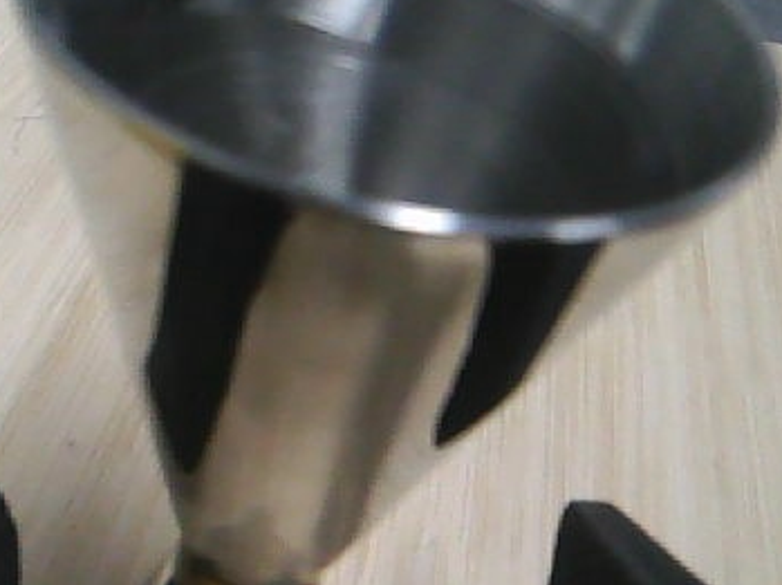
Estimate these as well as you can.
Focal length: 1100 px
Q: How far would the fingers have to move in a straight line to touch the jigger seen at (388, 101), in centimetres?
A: I'd put it at 5.4 cm.
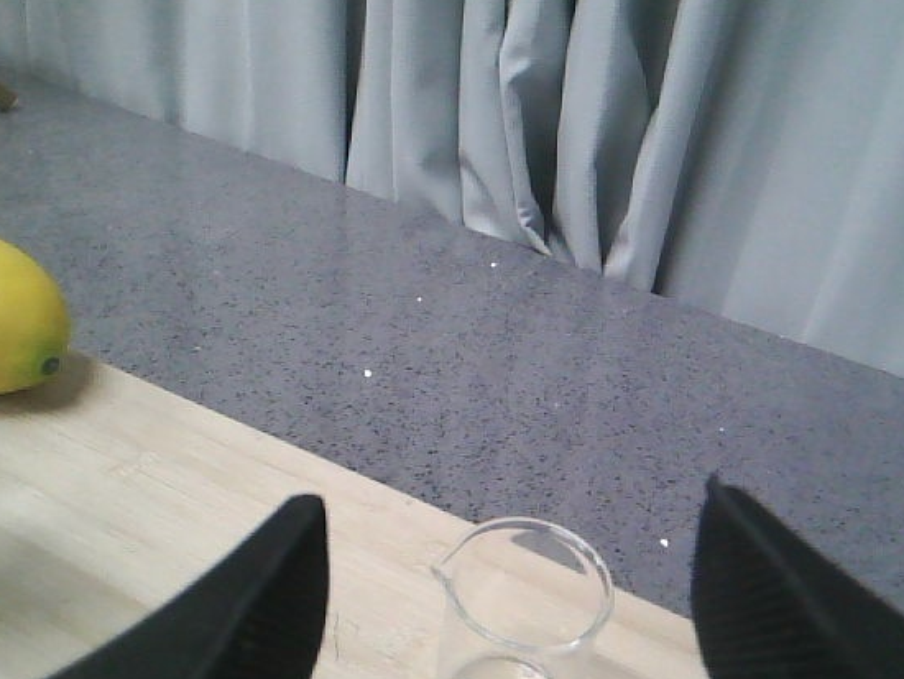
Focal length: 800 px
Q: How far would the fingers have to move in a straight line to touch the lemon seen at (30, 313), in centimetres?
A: I'd put it at 30.0 cm.
